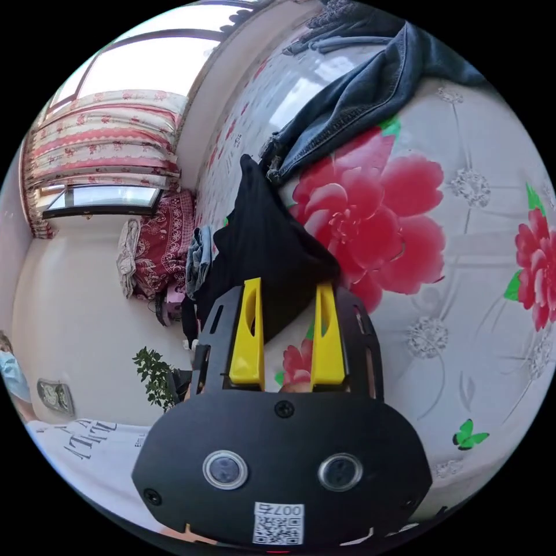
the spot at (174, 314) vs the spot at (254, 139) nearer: spot at (254, 139)
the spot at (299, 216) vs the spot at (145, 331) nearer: spot at (299, 216)
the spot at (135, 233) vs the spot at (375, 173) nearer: spot at (375, 173)
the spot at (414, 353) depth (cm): 9.0
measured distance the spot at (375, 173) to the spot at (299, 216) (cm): 10.9
